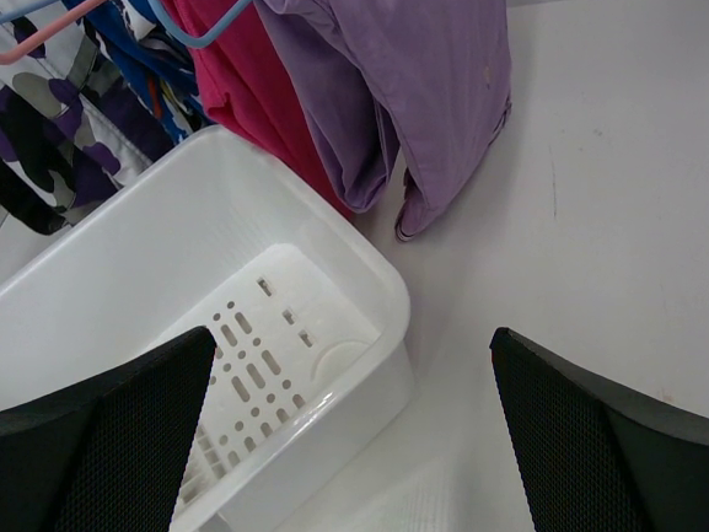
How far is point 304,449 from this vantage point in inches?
10.76

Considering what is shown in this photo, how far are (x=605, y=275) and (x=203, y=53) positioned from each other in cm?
35.9

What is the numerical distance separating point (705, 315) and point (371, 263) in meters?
0.280

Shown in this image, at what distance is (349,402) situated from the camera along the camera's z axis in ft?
0.887

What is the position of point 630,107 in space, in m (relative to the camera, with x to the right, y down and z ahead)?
(0.284, -0.163, 0.491)

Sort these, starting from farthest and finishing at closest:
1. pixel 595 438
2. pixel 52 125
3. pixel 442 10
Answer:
pixel 52 125, pixel 442 10, pixel 595 438

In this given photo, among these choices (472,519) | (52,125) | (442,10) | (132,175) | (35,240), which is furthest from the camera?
(35,240)

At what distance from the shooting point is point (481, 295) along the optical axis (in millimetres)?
433

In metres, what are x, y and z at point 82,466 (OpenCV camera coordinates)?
(-0.046, 0.034, 0.079)

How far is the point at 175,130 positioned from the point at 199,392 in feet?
1.082

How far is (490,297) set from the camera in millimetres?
429

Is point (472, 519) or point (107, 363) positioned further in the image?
point (107, 363)

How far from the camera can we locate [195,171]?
0.417m

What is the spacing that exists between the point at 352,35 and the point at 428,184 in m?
0.136

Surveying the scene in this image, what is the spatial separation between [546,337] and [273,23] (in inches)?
12.35

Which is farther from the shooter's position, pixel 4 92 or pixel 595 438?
pixel 4 92

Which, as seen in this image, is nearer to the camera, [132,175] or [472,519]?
[472,519]

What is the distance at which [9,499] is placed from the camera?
0.063 m

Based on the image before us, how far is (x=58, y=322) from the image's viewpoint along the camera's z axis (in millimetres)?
424

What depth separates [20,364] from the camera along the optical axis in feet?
1.389

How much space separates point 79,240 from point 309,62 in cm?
26.1

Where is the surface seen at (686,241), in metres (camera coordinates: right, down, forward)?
(0.282, -0.021, 0.404)

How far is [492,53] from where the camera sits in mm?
419
